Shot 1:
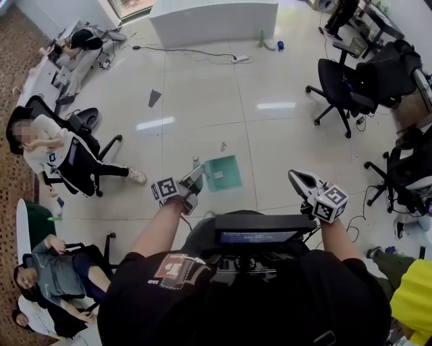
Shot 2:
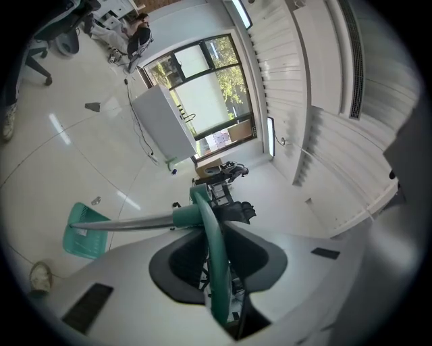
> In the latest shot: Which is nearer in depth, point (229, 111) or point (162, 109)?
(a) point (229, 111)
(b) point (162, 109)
b
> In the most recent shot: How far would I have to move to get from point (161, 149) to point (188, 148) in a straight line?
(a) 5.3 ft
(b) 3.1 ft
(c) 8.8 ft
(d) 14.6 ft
b
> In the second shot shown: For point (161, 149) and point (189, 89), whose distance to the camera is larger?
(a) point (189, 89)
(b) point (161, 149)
a
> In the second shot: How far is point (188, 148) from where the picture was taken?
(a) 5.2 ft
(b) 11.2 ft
b
